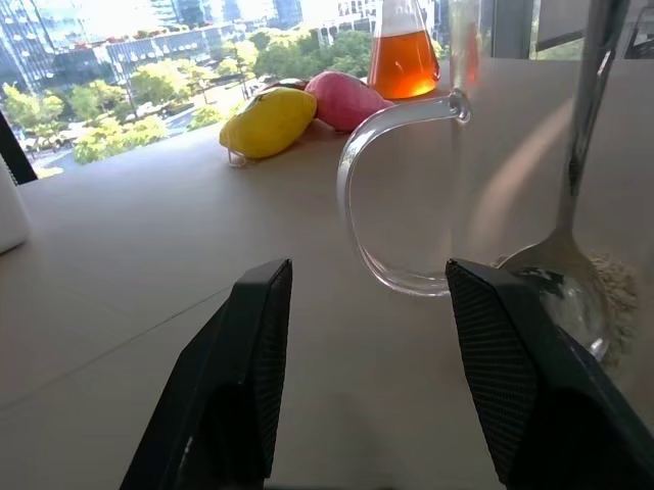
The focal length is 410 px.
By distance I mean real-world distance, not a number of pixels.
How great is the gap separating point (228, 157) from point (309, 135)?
3.28 inches

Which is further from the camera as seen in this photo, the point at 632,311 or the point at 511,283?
the point at 632,311

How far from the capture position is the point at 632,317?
0.438 ft

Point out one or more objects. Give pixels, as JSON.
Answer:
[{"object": "mug handle", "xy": [346, 184]}]

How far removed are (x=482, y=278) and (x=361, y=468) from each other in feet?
0.19

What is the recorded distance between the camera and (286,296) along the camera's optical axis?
9.5 centimetres

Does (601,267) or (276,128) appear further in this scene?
(276,128)

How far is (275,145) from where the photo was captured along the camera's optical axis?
0.36 m

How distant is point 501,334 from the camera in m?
0.07

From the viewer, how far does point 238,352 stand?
65mm

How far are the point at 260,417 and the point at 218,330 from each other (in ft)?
0.05

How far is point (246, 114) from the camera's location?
14.12 inches

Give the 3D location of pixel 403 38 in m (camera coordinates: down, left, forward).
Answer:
(-0.227, -0.081, 0.445)

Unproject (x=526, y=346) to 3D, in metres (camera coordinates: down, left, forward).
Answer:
(0.016, -0.031, 0.064)

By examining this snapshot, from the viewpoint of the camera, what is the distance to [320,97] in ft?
1.23

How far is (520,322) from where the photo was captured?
2.69 inches

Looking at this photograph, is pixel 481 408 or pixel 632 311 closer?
pixel 481 408

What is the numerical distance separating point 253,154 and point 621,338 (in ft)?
0.98
